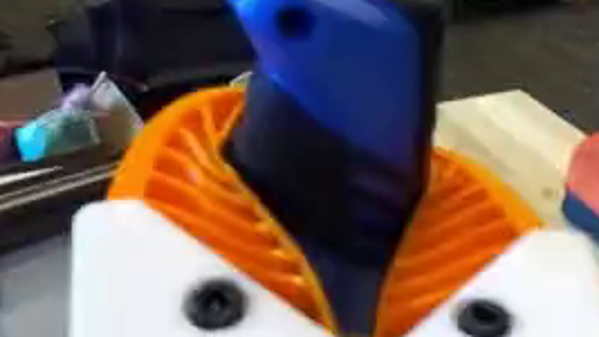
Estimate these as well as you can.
Between the point at (x=171, y=41) and the point at (x=579, y=88), how far is it? In m, please. Use a full sentence.
The distance separating the point at (x=579, y=88) and the point at (x=171, y=41) is roughly 2.0 m.
Which of the point at (x=555, y=14) and the point at (x=570, y=104) is at the greater distance from the camera? Use a full sentence.
Between the point at (x=570, y=104) and the point at (x=555, y=14), the one that lies farther from the camera is the point at (x=555, y=14).
Looking at this photo, is the point at (x=487, y=144) farther from the camera than the point at (x=171, y=41)? Answer yes or no.
No
The point at (x=227, y=52) or the point at (x=579, y=88), farther from camera? Use a full sentence.
In terms of distance to the camera, between the point at (x=227, y=52) and the point at (x=579, y=88) the larger belongs to the point at (x=579, y=88).
What depth would a depth sensor at the camera report for the point at (x=519, y=106)? In m, please. Use a full sentence.
The point at (x=519, y=106) appears at a camera distance of 1.1 m.
Quick check: how far is the point at (x=487, y=144) from the point at (x=555, y=14)? In m, please. Use a full sentence.
In the real scene, the point at (x=487, y=144) and the point at (x=555, y=14) are separated by 3.4 m, point to point.
How distant is the point at (x=570, y=104) from the point at (x=519, y=106)? In m, please. Use a full sentence.
The real-world distance between the point at (x=519, y=106) and the point at (x=570, y=104) is approximately 2.2 m.
